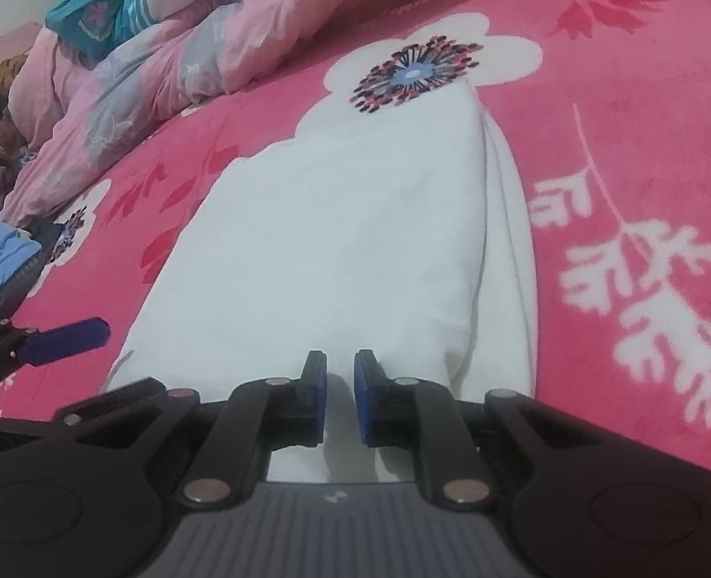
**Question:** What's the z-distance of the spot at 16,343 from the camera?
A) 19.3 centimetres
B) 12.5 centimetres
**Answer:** A)

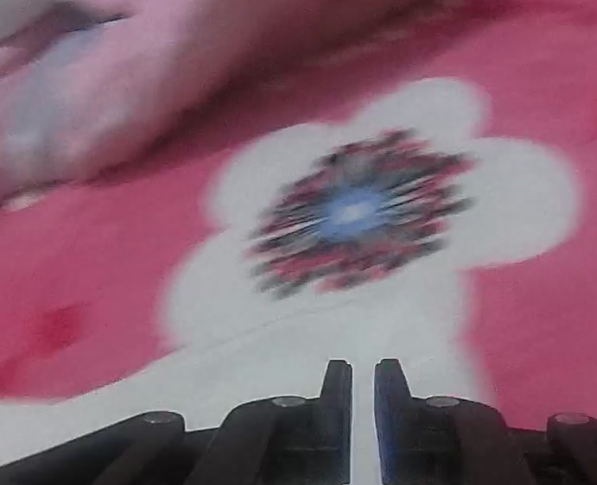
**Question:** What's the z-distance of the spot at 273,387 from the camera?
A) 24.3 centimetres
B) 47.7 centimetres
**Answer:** A)

